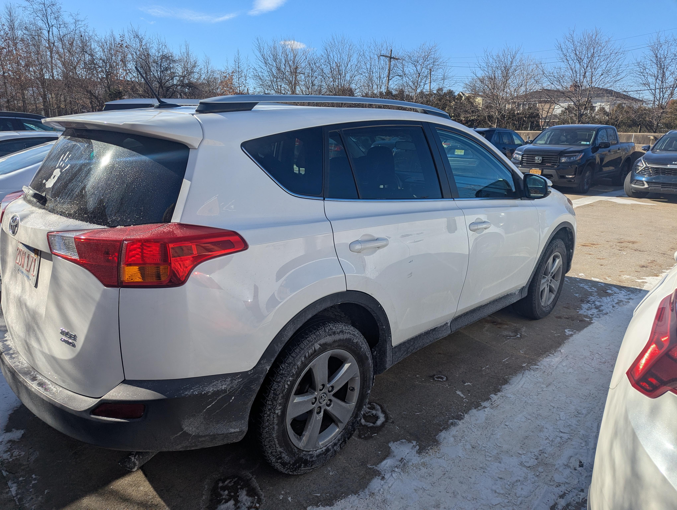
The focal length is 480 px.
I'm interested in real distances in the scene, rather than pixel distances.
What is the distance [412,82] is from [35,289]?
3547cm

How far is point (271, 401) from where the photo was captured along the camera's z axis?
212cm

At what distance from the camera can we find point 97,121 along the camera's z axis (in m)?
2.15

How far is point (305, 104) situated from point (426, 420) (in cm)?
204

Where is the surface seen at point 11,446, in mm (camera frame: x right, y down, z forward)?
(-1724, 1007, 2525)

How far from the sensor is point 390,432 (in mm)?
2770

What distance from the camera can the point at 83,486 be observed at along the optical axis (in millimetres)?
2287

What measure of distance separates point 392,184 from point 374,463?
155cm

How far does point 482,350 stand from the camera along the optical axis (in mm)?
3863

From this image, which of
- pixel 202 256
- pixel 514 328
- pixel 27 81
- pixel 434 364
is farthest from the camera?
pixel 27 81

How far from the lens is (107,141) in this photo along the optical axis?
214cm

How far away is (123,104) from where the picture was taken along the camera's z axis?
3051mm

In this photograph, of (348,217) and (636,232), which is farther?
(636,232)

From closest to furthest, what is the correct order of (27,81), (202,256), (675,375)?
1. (675,375)
2. (202,256)
3. (27,81)

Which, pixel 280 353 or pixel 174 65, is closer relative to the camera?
pixel 280 353

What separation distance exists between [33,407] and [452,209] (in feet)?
8.11

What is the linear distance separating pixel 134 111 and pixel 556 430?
2.94 meters

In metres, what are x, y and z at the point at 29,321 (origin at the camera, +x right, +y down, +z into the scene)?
(-1.37, 0.29, 2.13)

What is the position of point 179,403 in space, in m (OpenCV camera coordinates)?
(-0.62, 0.58, 1.86)

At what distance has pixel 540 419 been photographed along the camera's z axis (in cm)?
294

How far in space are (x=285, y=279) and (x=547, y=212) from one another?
289 centimetres

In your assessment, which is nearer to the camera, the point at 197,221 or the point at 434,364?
the point at 197,221

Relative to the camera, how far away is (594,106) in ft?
103
